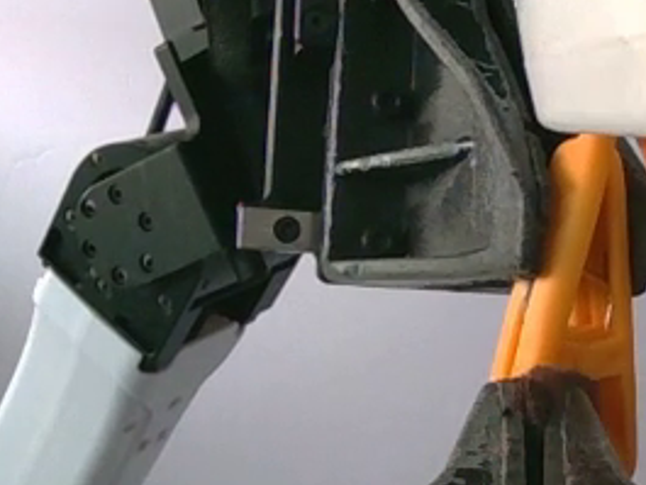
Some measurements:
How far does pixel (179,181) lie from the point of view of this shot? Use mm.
341 mm
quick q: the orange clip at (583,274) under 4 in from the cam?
no
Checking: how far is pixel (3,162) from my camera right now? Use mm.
813 mm
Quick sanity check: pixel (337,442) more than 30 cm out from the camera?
yes
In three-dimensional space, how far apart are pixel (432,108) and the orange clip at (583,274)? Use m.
0.069 m
